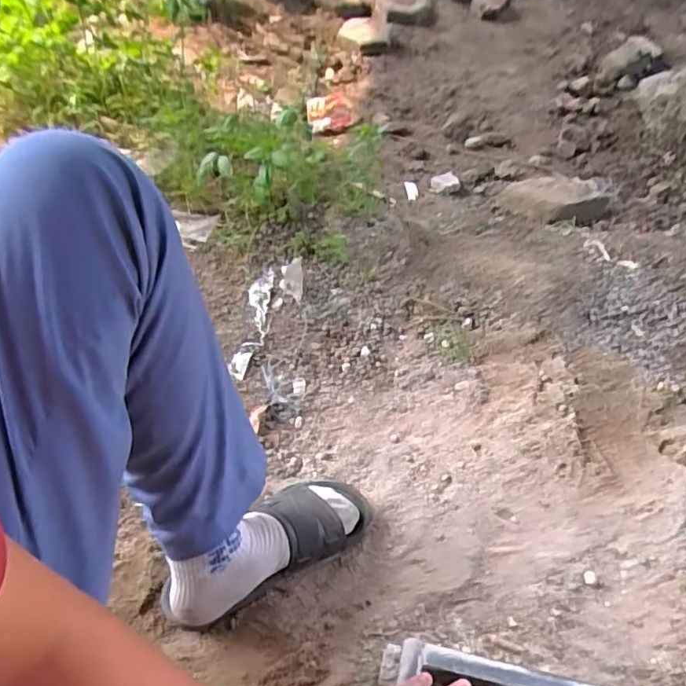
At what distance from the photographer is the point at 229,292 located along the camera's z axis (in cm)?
101.5

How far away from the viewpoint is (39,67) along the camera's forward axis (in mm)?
1302

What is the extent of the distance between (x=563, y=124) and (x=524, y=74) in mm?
415

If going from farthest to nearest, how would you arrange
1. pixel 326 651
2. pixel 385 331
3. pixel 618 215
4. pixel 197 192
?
pixel 618 215 > pixel 197 192 > pixel 385 331 > pixel 326 651

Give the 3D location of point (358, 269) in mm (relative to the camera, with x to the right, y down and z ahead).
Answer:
(28, -128, 1045)

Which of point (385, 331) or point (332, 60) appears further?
point (332, 60)

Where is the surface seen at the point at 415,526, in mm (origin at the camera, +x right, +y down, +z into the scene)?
(99, 257, 745)

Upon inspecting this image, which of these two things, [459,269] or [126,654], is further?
[459,269]

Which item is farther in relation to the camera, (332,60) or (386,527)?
(332,60)

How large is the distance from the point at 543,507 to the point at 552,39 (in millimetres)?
2421

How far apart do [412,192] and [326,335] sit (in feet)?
2.58

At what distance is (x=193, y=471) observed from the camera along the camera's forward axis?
53.5cm

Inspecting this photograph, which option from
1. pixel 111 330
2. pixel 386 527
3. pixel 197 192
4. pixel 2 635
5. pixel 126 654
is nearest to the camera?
pixel 2 635

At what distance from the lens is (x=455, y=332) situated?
97.5 centimetres

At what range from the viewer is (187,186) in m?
1.12

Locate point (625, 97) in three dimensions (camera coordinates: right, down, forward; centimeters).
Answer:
(103.3, -87.8, 217.2)

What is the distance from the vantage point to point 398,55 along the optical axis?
2.36 meters

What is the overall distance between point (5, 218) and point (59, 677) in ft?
0.98

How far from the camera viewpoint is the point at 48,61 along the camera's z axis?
1.30 meters

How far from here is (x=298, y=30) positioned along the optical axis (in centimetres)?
233.3

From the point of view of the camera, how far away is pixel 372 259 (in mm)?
1061

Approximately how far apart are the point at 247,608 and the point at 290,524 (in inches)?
4.84

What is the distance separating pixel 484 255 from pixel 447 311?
0.22m
